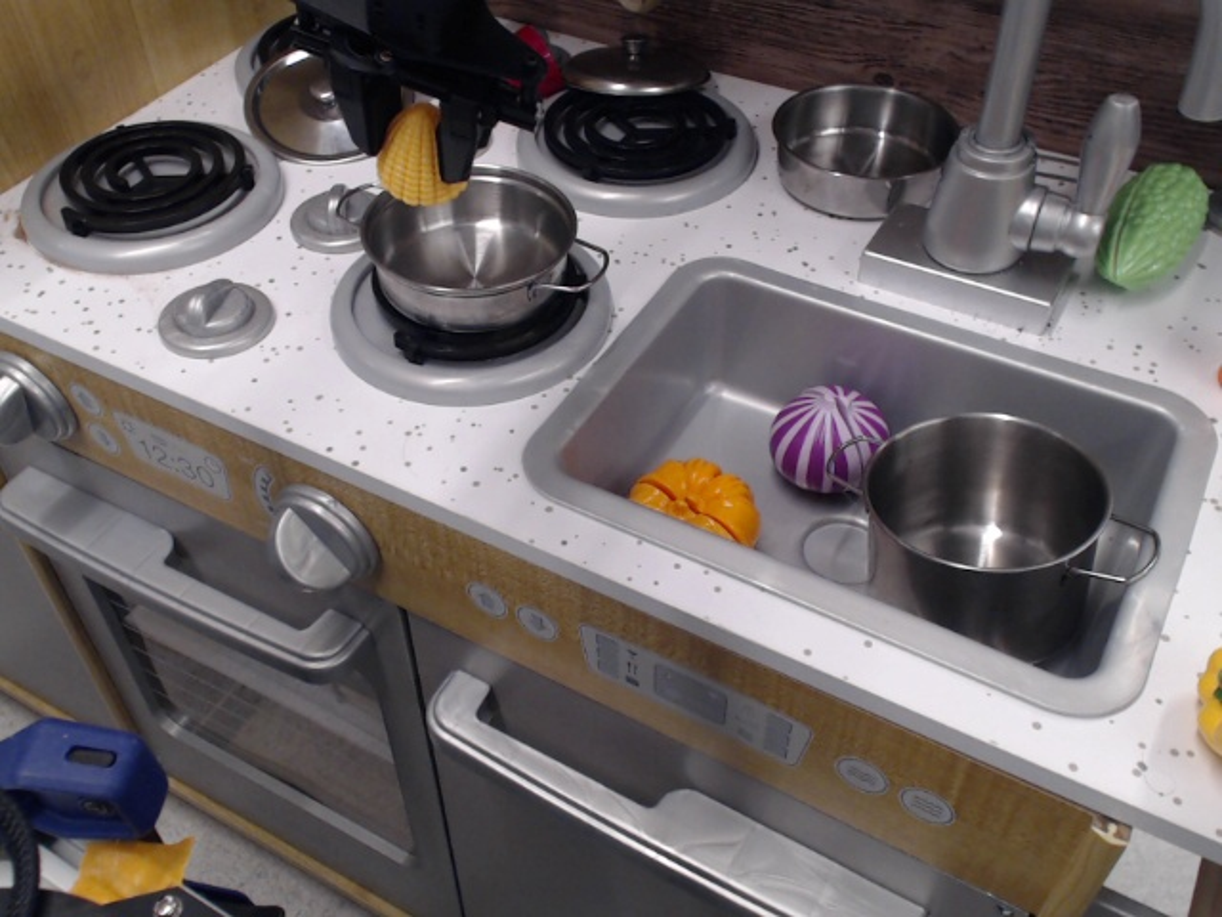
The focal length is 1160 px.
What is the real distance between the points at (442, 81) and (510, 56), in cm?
3.2
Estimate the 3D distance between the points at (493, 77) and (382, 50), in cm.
4.5
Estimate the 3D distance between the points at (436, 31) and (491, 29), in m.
0.026
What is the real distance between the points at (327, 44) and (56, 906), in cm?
31.7
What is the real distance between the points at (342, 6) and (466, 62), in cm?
5.2
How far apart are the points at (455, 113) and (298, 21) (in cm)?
7.2
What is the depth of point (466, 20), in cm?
42.9
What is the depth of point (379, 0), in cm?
40.6
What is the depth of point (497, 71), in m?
0.420
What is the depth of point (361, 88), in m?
0.445
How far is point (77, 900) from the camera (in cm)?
26.0
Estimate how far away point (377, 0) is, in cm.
40.7
